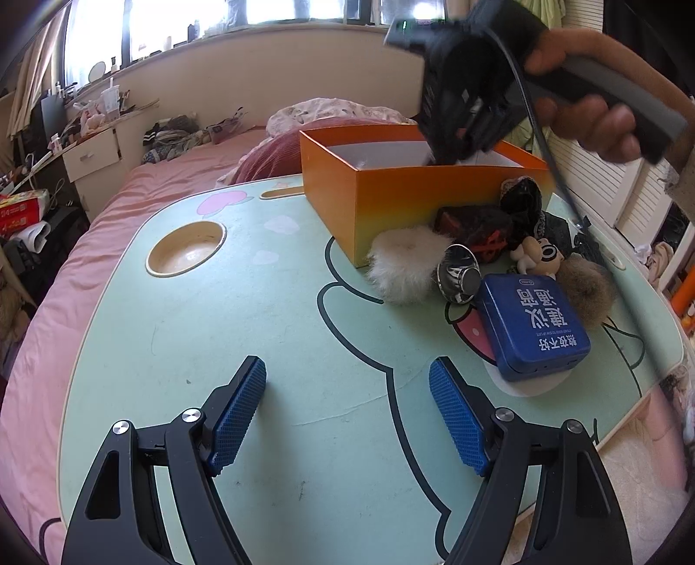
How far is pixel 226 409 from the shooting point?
0.252 feet

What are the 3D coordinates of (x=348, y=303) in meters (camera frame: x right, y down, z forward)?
(0.001, 0.007, 0.157)

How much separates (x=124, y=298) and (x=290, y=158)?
0.245 metres

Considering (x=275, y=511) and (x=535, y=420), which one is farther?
(x=535, y=420)

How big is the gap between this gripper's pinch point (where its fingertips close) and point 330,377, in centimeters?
1.1

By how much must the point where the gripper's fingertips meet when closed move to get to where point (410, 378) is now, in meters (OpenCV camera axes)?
(0.032, 0.008, -0.007)

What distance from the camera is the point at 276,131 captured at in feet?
2.064

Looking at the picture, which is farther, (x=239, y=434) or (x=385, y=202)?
(x=385, y=202)

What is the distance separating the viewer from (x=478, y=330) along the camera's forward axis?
0.469 ft

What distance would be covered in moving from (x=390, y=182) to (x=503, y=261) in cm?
11.5

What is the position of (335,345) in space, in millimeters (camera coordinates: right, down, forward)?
(-5, 28, 137)

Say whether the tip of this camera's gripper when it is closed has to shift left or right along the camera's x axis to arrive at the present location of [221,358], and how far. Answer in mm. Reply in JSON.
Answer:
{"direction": "left", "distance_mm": 65}

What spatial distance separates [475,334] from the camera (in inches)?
5.57

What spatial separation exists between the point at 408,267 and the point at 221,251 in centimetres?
14.0

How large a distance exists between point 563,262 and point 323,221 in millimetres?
195

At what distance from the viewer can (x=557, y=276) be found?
15.0cm

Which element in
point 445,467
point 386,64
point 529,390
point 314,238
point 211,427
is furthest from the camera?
point 386,64

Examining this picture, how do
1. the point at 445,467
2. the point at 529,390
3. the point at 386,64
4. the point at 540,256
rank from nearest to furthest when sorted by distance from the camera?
the point at 445,467, the point at 529,390, the point at 540,256, the point at 386,64

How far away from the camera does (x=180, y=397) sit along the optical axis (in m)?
0.110

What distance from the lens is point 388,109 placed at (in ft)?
2.675

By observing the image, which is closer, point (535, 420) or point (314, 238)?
point (535, 420)

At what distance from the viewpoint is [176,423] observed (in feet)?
0.210

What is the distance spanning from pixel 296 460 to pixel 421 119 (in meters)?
0.198

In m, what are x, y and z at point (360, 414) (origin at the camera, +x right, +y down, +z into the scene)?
(0.007, 0.055, 0.111)

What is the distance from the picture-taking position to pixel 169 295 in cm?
15.8

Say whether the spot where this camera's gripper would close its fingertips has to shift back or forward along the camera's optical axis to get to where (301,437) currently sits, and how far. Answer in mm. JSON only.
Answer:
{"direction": "back", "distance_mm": 28}

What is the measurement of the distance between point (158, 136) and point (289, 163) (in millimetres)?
1159
